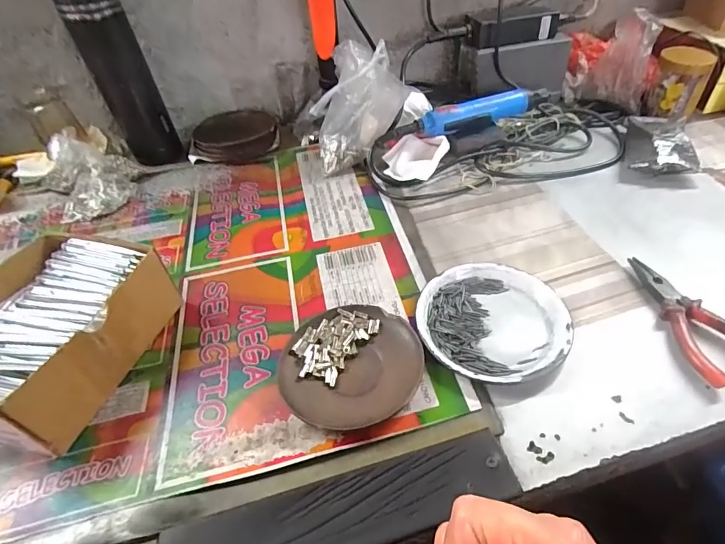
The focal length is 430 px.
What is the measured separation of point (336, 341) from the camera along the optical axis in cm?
37.1

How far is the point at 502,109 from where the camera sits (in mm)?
575

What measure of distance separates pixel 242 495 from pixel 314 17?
559 millimetres

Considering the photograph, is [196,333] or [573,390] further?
[196,333]

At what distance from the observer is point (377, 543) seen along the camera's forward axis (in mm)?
266

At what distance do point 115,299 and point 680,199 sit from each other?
0.596 m

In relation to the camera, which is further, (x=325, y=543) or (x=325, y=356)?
(x=325, y=356)

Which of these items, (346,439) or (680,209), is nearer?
(346,439)

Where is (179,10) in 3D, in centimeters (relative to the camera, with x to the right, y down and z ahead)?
(-23.3, -33.8, 58.1)

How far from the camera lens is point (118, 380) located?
1.215ft

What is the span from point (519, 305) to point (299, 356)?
20.5cm

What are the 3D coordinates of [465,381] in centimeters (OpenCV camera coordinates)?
(8.5, 9.0, 34.2)

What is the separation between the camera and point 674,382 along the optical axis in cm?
32.7

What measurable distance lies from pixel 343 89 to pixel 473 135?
186 millimetres

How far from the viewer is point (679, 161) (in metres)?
0.503

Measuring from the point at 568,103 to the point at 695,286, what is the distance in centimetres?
40.9

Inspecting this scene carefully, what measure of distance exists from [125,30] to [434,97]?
43.8 centimetres

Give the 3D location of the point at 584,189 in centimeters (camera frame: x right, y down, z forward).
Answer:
(28.6, -10.6, 52.2)

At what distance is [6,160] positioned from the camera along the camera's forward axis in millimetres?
650

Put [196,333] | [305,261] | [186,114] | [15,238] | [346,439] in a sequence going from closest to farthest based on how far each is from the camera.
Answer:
[346,439]
[196,333]
[305,261]
[15,238]
[186,114]

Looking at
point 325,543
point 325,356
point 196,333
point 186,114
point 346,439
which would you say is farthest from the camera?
point 186,114

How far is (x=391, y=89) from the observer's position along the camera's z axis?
0.549m

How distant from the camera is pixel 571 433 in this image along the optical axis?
0.305m
